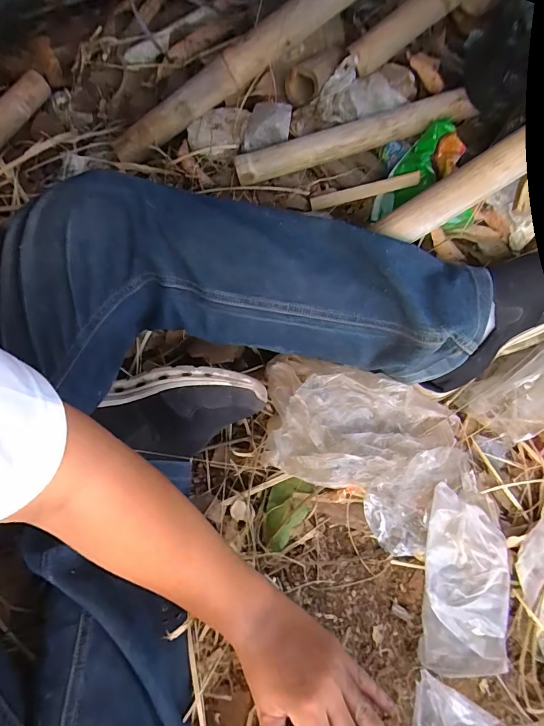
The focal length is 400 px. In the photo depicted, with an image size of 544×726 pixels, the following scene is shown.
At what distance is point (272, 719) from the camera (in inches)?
12.64

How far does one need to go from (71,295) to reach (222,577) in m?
0.272

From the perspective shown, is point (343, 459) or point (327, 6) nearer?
point (343, 459)

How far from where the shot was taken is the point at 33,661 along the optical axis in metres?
0.388

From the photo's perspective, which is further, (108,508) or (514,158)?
(514,158)

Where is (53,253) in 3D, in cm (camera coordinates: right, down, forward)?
(-19.1, -9.6, 35.1)

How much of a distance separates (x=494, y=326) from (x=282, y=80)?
0.470 meters

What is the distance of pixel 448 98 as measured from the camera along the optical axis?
56.3cm

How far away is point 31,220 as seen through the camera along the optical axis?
34.8cm

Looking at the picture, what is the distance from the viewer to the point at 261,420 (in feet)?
1.624

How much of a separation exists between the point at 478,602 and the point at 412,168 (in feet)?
1.728

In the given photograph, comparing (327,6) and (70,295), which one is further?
(327,6)

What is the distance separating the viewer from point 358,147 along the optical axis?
0.556 m

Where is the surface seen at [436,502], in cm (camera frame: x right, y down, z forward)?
(17.5, 14.9, 42.7)

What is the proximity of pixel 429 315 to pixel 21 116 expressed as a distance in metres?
0.630

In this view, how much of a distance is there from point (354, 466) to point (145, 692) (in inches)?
10.57

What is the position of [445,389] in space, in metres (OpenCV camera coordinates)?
(0.200, 0.030, 0.464)

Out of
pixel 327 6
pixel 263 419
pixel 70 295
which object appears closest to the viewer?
pixel 70 295

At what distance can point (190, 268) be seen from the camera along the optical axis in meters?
0.385

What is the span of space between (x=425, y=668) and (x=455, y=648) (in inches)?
1.39

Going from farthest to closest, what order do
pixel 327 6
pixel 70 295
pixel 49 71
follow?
pixel 49 71, pixel 327 6, pixel 70 295

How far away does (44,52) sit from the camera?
1.999 feet

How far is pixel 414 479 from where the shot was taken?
0.433 meters
